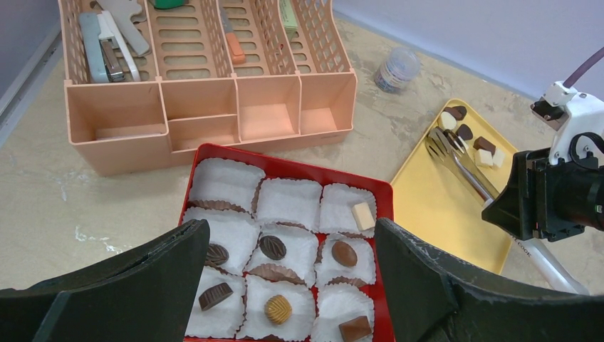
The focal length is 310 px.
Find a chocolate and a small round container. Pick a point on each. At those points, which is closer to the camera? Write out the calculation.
Chocolate: pixel (216, 293), depth ≈ 32.7 cm
Small round container: pixel (397, 71), depth ≈ 49.8 cm
Compare the depths: 32.7 < 49.8
Closer to the camera: chocolate
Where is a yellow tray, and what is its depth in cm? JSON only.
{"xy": [436, 208], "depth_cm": 48.2}
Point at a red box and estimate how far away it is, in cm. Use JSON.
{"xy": [280, 167], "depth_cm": 37.9}
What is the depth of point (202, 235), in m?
0.138
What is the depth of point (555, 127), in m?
0.313
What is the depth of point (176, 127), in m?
0.345
